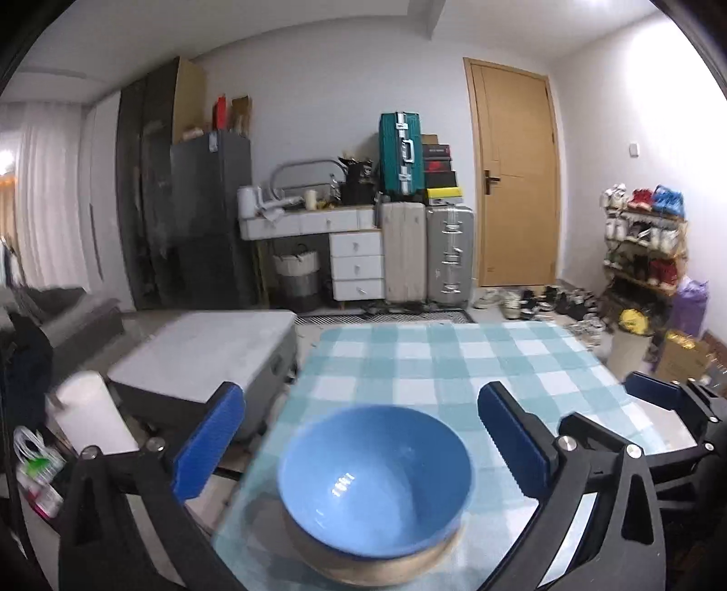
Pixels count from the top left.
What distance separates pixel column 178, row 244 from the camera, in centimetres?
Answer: Around 185.0 cm.
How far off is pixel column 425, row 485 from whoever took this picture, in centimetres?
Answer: Around 23.7 cm.
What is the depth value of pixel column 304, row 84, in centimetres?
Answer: Around 190.4 cm.
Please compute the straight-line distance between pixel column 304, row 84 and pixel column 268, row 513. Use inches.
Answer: Around 107.2 in.
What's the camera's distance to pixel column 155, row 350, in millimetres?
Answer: Around 802 mm.
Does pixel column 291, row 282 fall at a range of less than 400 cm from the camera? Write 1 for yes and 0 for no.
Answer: 1
